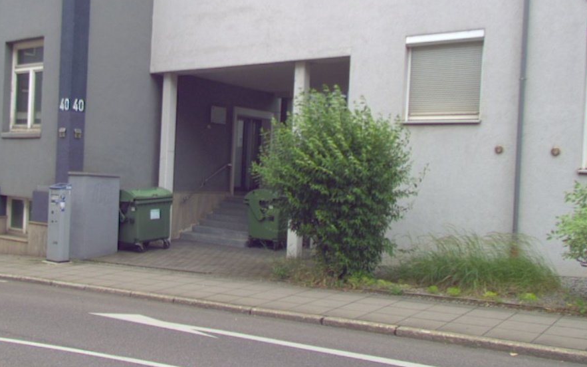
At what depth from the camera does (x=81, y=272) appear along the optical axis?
41.5ft

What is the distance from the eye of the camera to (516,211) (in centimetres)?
1221

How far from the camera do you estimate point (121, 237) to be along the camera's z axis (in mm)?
15110

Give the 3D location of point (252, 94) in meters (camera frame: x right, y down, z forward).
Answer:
(-1.29, -2.70, 20.80)

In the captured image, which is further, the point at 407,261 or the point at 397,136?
the point at 407,261

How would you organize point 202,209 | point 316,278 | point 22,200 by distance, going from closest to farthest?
point 316,278
point 22,200
point 202,209

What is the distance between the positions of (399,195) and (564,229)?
242cm

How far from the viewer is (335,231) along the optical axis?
35.3 ft

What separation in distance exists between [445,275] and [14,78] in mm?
11404

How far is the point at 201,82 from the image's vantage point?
60.8 ft

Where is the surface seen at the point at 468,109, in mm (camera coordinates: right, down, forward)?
(3071, -1307, 12803)

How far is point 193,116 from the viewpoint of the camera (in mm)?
18268

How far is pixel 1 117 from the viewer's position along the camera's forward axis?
1586 centimetres

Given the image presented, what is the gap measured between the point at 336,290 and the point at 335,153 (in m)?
2.10

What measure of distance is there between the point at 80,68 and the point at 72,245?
154 inches

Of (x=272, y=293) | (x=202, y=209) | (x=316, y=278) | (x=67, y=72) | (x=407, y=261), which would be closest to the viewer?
(x=272, y=293)

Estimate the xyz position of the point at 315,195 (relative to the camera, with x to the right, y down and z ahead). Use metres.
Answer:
(0.32, 0.20, 11.00)

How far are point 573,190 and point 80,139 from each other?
9755mm

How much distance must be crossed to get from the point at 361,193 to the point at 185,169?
837cm

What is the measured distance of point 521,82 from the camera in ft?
40.1

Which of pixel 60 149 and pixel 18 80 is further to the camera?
pixel 18 80

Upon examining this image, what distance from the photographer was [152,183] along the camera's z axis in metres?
16.8

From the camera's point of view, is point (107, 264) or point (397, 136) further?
point (107, 264)
